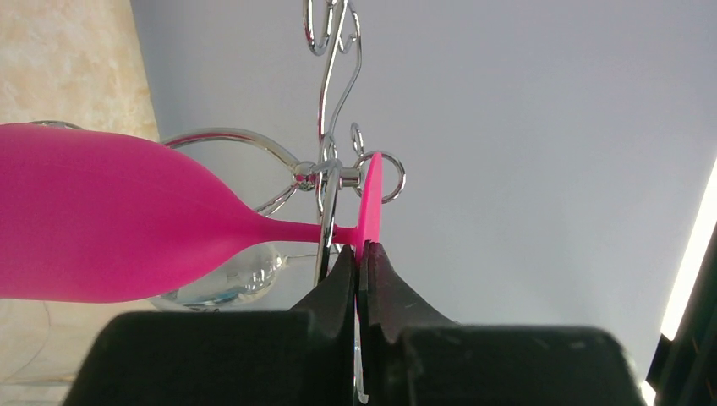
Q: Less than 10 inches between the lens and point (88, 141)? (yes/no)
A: Yes.
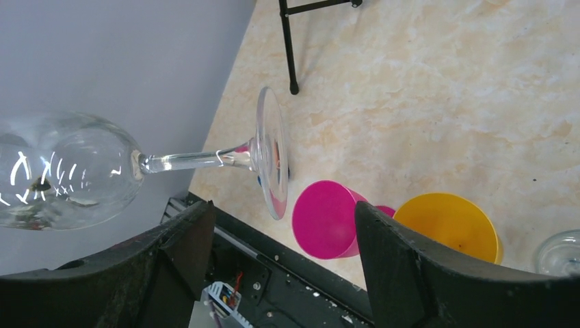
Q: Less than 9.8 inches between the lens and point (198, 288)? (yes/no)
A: Yes.
